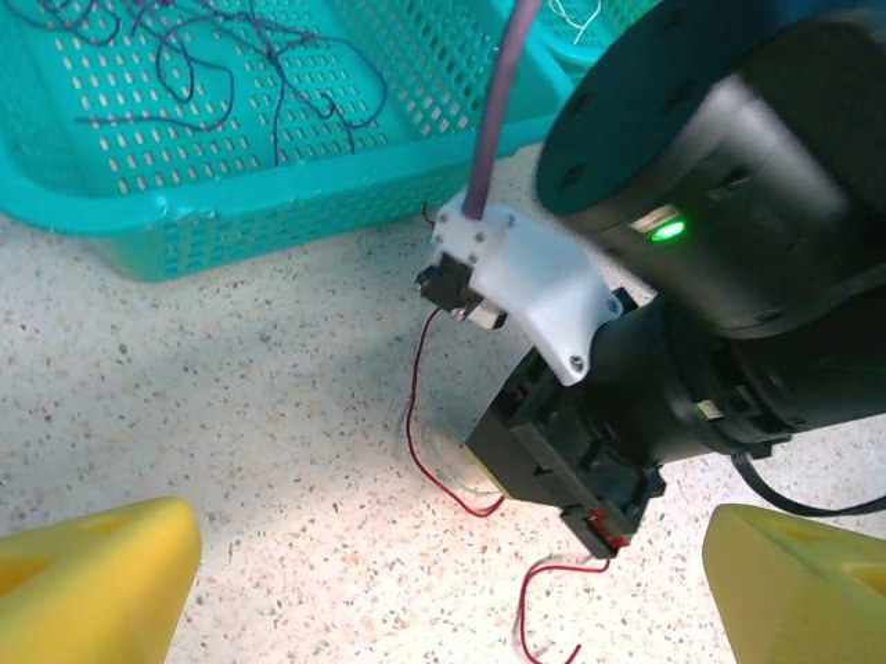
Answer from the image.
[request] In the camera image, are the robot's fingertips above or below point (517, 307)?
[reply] below
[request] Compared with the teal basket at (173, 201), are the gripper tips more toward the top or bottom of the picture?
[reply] bottom
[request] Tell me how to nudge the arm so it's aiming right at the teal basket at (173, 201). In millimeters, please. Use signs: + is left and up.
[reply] [92, 31]
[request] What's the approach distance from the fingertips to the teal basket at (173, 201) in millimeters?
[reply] 107
